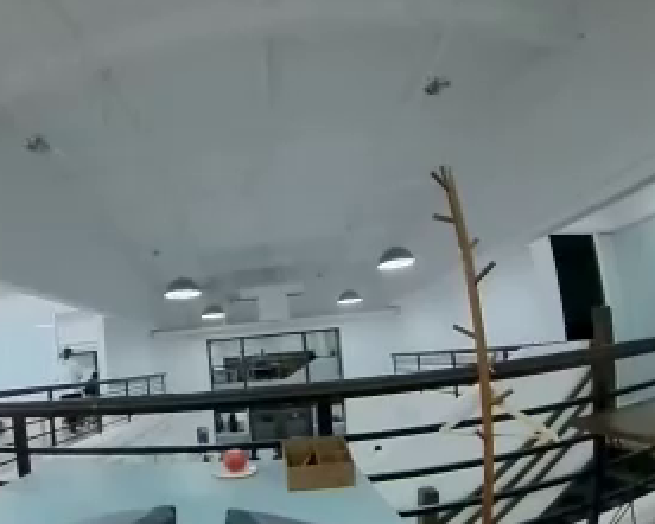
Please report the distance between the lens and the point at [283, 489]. I'd say 0.922 m.
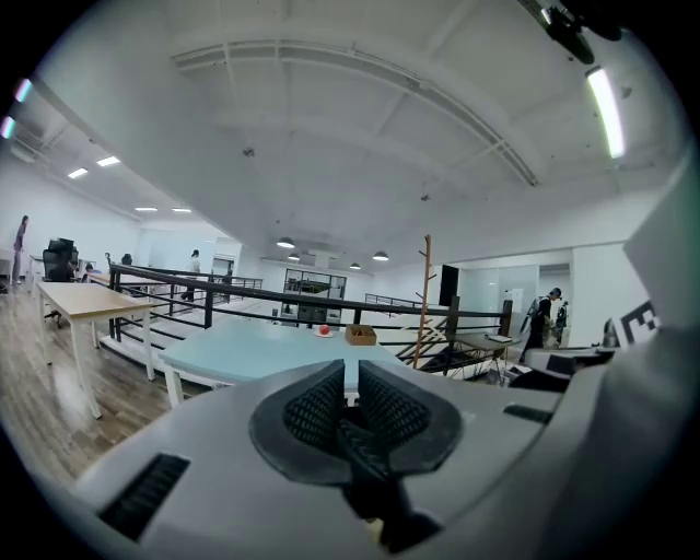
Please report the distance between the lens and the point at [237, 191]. I'd say 3.485 m.
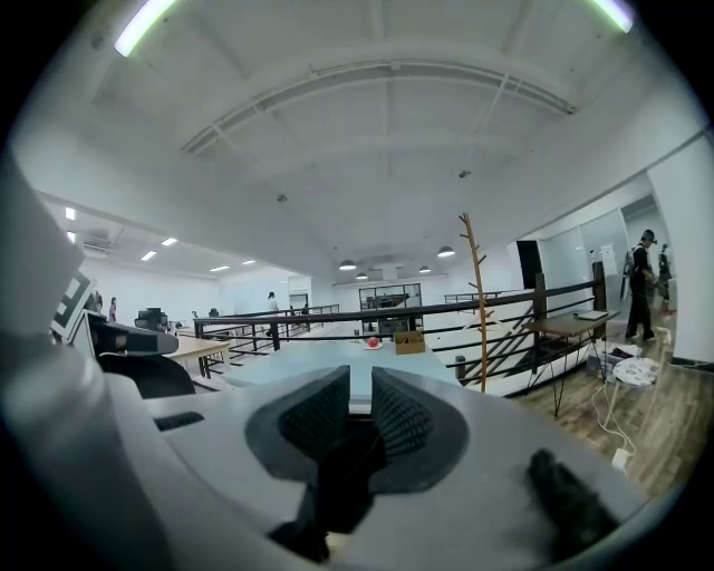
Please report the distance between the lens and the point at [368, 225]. I'd say 5.349 m.
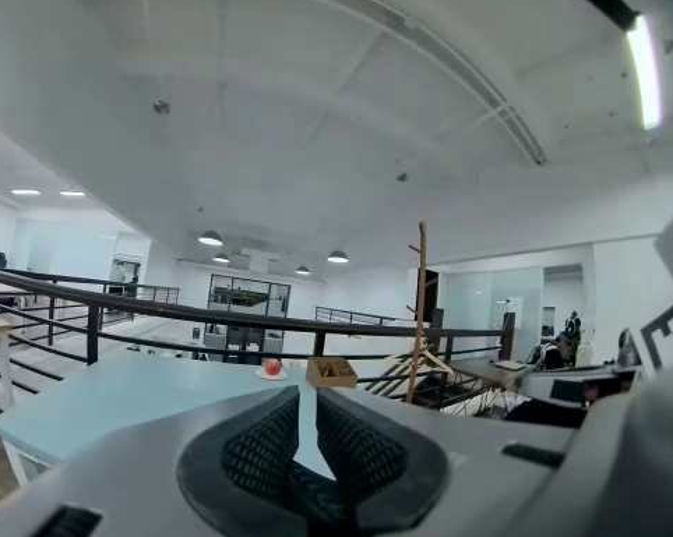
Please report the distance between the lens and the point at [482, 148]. I'd say 2.887 m.
